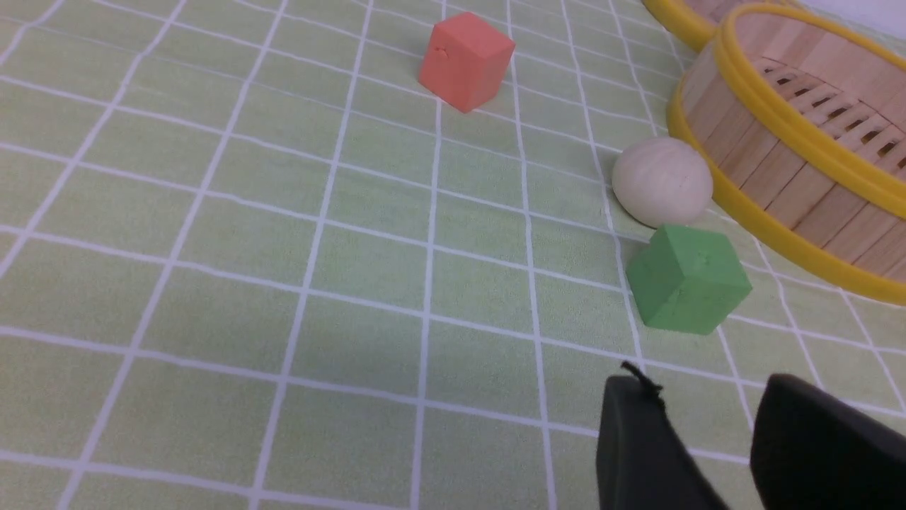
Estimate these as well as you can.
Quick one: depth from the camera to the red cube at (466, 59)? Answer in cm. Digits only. 33.8
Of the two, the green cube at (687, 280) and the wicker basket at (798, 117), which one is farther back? wicker basket
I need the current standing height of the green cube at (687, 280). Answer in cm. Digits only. 3.6
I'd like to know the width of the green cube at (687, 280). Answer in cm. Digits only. 5.5
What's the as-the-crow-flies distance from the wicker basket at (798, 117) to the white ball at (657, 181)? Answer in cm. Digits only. 8.5
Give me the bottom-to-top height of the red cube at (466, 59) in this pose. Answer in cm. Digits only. 3.6
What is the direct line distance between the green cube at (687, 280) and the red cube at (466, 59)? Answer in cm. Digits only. 16.1
